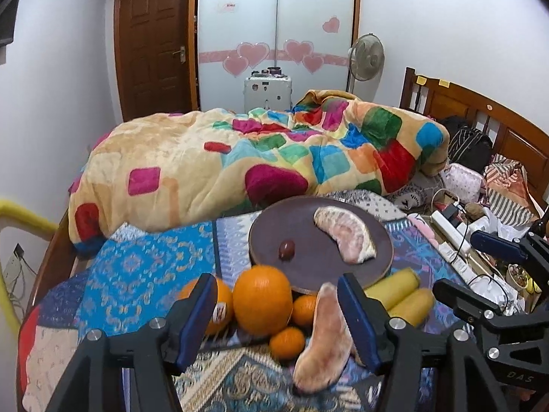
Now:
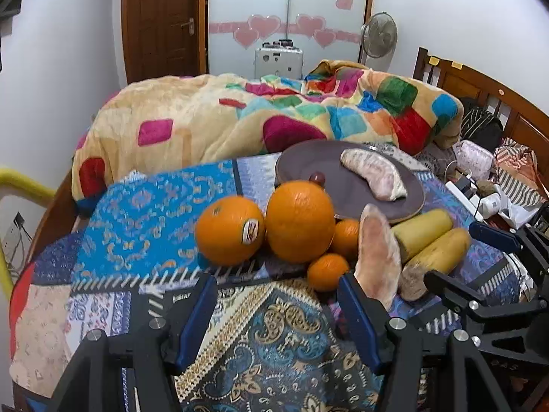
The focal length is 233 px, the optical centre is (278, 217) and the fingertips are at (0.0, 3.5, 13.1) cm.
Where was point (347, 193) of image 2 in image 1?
[316, 258]
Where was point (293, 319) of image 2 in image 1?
[257, 380]
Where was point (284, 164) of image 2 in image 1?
[257, 231]
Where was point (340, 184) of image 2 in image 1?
[311, 248]
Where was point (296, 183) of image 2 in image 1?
[258, 269]
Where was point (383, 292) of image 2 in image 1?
[334, 361]
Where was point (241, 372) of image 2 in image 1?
out of view
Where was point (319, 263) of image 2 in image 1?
[279, 336]
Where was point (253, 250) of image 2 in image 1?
[225, 324]
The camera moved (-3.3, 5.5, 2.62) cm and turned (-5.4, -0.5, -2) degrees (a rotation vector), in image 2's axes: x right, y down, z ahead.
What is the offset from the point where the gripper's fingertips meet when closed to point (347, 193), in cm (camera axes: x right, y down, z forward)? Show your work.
In image 1: (316, 258)
Lens distortion: small
Corrected for the turn = (316, 258) rotated by (5.4, 0.5, 2) degrees = (317, 237)
Disparity in y = 237 - 193 = 44 px
Pixels from centre = 237 - 217 = 20 px
Depth = (focal length * move down - pixels from centre * move ahead) / disparity = (233 * 5.5 - 20 * 2.62) / 44 = (1281.5 - 52.4) / 44 = 1229.1 / 44 = 27.9 cm
Right of the camera: about 8.6 cm
Down from the camera: about -3.0 cm
Offset = (right, down, depth) - fingertips = (8.6, -3.0, 27.9) - (0.0, 3.5, 13.1) = (8.6, -6.5, 14.8) cm
Is that point where the fingertips would close? no
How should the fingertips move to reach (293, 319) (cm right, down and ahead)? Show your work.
In image 1: (257, 380)
Lens distortion: too large to triangulate
Depth by eye: about 16.2 cm
Right of the camera: about 1.1 cm
Down from the camera: about 7.6 cm
Offset = (right, down, depth) - fingertips = (1.1, 7.6, 16.2) - (0.0, 3.5, 13.1) = (1.1, 4.1, 3.1) cm
Is that point where the fingertips would close? no
